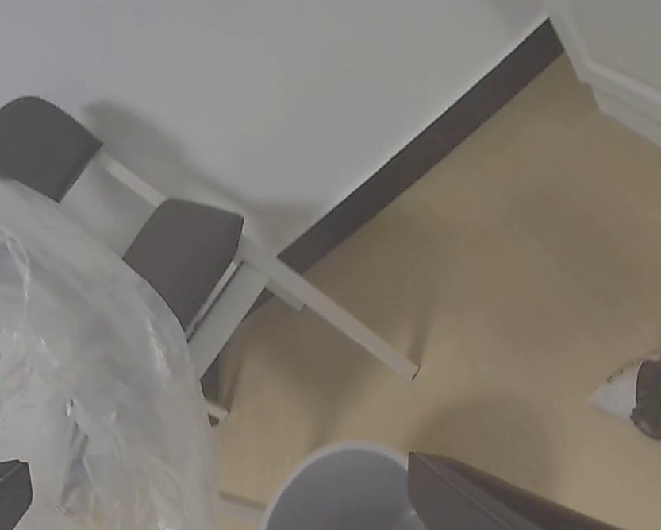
Camera-to-point at 401,427 range? [centimetres] Just the number. -> 66.9
what is distance of the point at 517,386 to the camera
[centimetres] Just the number. -> 58.9
I'd like to know which is nearer the camera: the point at 401,510 or the point at 199,299. -> point at 199,299
